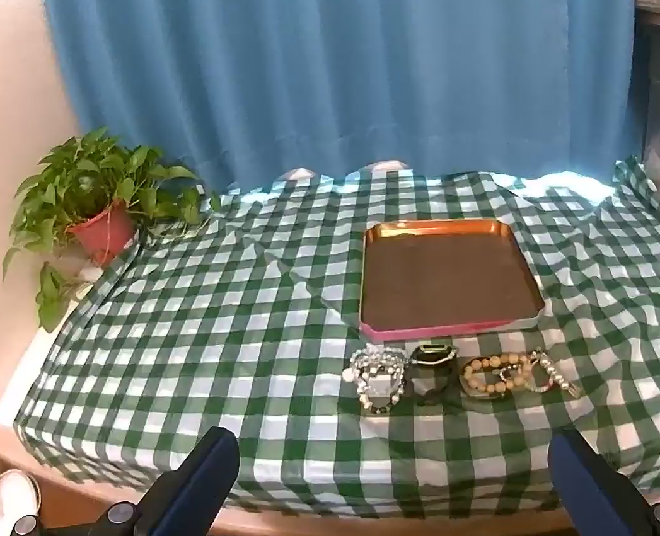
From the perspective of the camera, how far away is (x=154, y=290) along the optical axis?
0.680m

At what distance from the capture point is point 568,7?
0.499 m

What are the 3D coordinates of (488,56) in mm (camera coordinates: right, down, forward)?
(271, -404, 598)

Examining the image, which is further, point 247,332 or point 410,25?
point 410,25

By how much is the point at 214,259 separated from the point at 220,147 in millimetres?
281

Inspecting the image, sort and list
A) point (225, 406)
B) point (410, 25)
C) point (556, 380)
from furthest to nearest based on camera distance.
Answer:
1. point (410, 25)
2. point (225, 406)
3. point (556, 380)

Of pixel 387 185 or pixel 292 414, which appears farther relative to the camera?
pixel 387 185

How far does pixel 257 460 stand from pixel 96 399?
0.310 meters

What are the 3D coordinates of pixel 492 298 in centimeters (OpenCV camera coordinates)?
(22.7, 4.0, 50.9)

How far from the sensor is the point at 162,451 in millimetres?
412

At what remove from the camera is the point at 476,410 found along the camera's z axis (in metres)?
0.380

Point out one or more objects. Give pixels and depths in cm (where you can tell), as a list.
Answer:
- tray (447, 227): 65.0 cm
- plant (88, 189): 66.1 cm
- tan beaded bracelet (495, 375)
- green-and-white checked tablecloth (239, 334): 54.8 cm
- black band (432, 373)
- brown desk (391, 530): 54.7 cm

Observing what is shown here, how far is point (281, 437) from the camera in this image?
1.321 feet

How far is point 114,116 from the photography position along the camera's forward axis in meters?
0.775

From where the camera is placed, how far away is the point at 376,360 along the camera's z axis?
0.461 metres

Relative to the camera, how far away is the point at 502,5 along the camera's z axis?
0.528 meters

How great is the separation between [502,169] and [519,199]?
0.290ft

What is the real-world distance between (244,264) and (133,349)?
0.243 metres
